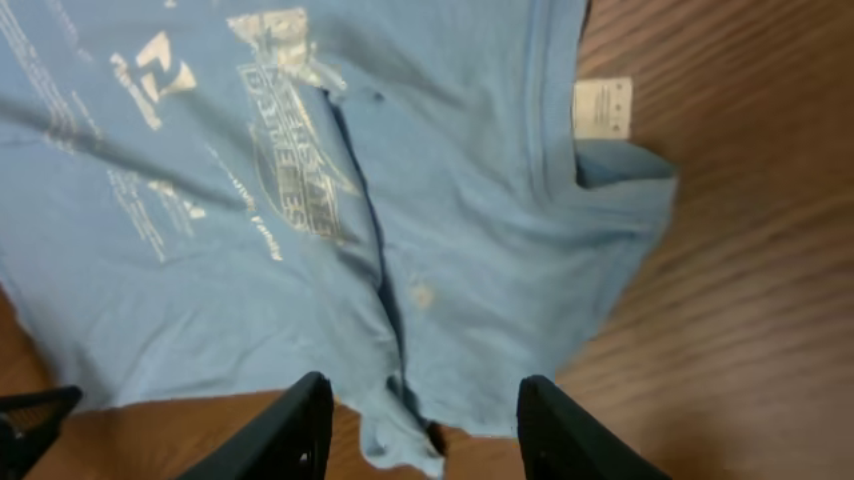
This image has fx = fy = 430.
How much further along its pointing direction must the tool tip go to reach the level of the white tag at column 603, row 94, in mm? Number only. 131
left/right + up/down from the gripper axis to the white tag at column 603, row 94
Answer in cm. right: 8.0; up: 5.0
